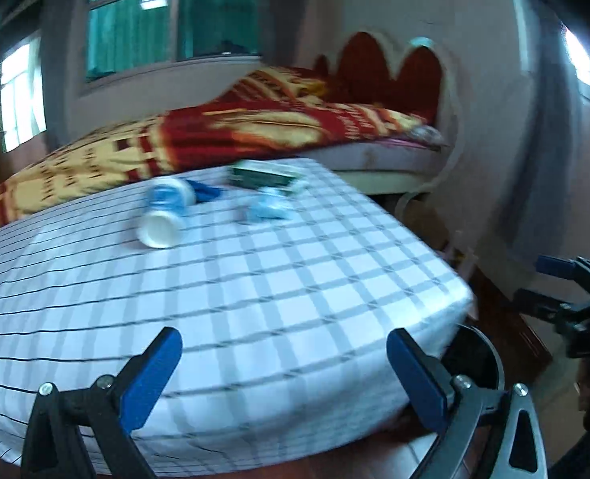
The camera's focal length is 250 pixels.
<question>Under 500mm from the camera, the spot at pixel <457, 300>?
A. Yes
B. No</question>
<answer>A</answer>
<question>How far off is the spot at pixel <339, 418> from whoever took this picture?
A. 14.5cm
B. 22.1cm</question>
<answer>B</answer>
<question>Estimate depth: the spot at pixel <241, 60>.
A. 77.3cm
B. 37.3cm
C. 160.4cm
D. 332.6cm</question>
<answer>C</answer>
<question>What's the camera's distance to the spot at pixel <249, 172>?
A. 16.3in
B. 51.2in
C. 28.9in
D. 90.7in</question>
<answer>A</answer>
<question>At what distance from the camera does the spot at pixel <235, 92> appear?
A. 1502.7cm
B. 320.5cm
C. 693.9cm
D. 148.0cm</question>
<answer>D</answer>
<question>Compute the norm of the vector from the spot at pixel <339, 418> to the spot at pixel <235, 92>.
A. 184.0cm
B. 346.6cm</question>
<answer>A</answer>
